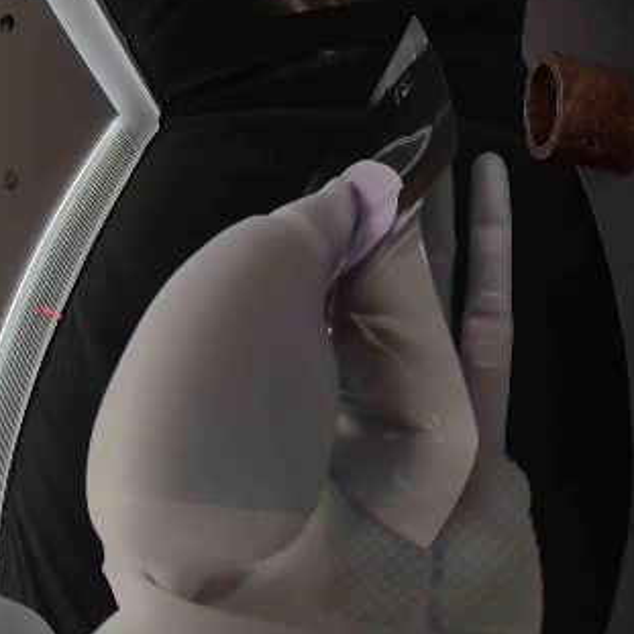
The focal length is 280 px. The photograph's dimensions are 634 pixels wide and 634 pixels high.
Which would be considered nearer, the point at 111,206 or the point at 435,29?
the point at 435,29

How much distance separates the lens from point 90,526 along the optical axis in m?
0.525

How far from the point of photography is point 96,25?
0.589m

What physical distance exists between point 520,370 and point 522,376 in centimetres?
1.0

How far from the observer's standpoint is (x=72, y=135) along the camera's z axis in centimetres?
73.1

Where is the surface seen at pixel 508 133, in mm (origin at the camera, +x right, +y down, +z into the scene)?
(536, -371, 587)

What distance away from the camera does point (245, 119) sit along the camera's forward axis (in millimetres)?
899

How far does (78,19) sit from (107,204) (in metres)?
0.669

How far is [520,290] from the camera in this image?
488mm

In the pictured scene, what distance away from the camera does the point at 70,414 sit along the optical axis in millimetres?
665

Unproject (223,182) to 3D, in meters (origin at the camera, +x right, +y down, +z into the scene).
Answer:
(-0.305, -0.349, 0.825)

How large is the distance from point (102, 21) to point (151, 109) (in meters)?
0.410

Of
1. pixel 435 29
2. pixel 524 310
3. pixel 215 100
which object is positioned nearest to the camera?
pixel 524 310

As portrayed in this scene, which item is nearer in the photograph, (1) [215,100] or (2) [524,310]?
(2) [524,310]

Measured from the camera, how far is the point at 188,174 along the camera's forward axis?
89.4 cm

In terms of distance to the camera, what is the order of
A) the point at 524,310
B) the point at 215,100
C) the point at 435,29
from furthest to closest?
the point at 215,100 → the point at 435,29 → the point at 524,310

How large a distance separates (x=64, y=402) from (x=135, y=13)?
1195 mm

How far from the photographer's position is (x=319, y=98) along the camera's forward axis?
0.813 m

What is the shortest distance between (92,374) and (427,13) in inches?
56.22

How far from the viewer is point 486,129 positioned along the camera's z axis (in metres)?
0.611

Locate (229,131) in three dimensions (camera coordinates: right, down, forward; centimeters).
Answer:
(-32.6, -55.6, 90.8)

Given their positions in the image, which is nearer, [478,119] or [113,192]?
[478,119]

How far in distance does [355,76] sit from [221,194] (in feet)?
1.853
